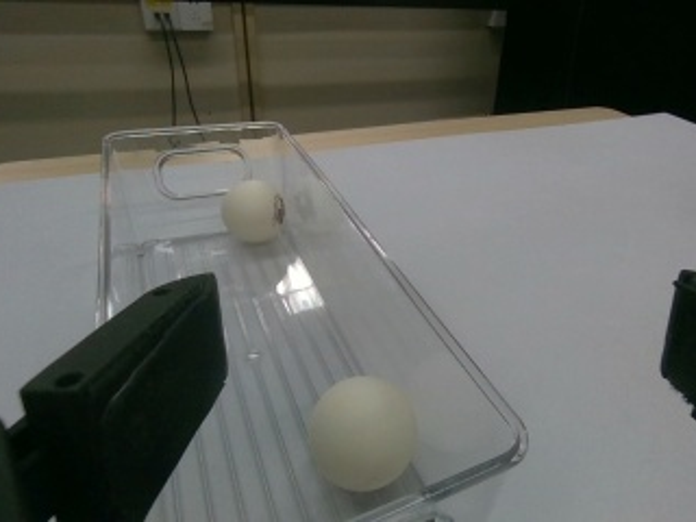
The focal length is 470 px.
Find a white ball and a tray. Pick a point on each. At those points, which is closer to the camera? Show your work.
White ball: pixel (362, 423), depth: about 16.2 cm
Tray: pixel (329, 320), depth: about 26.0 cm
Comparison: 16.2 < 26.0
Answer: white ball
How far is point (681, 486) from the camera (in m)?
0.20
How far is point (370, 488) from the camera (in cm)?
16.6
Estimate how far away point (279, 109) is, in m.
1.54
